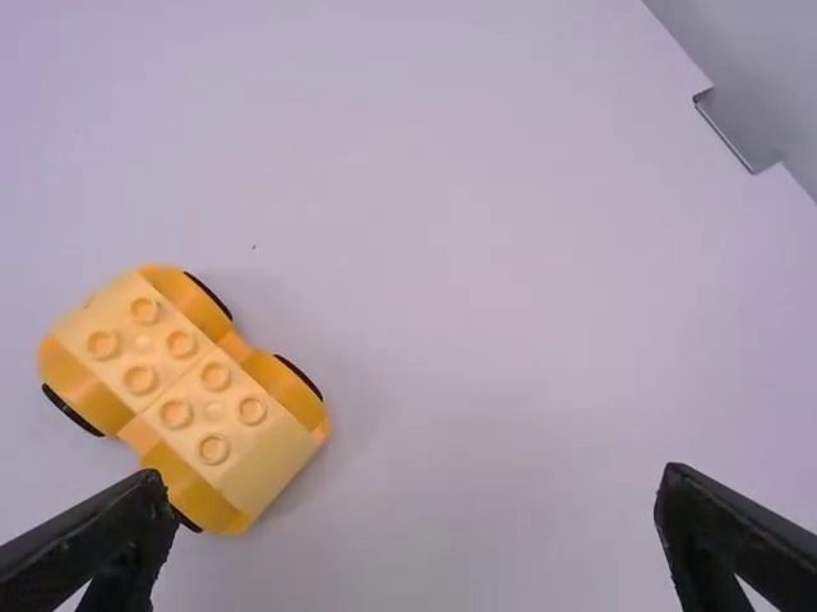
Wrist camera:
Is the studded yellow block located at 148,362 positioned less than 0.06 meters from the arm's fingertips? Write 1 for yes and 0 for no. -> 0
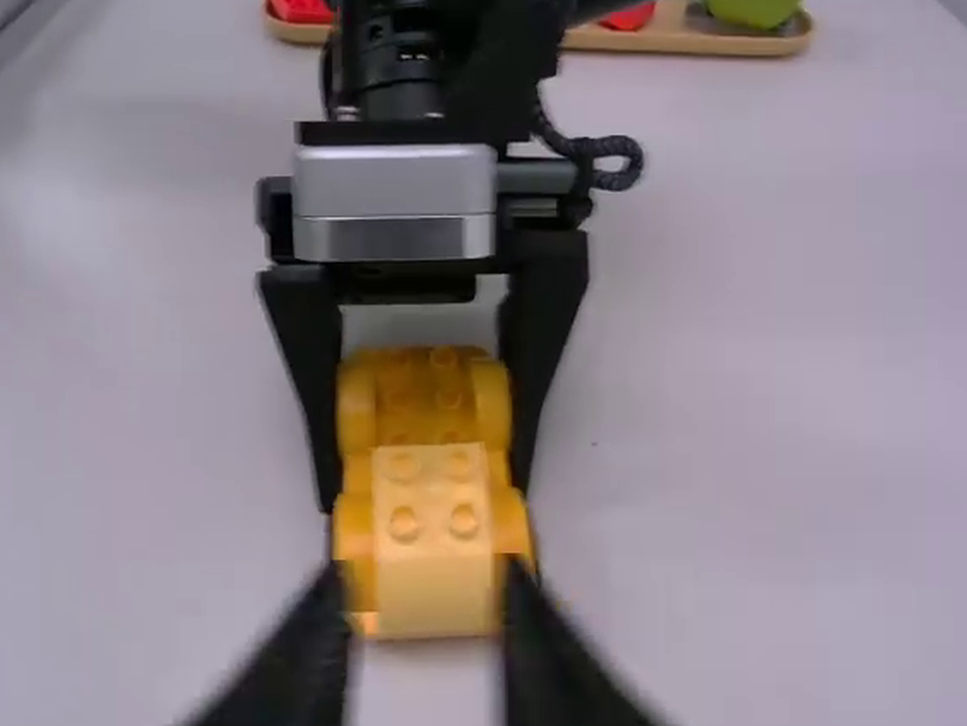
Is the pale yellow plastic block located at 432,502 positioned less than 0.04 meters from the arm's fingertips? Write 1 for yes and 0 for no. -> 0
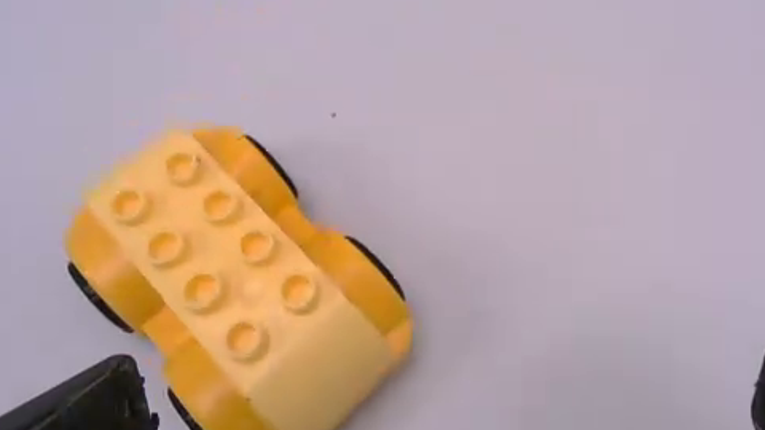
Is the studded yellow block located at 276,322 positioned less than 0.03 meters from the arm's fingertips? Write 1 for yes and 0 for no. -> 0
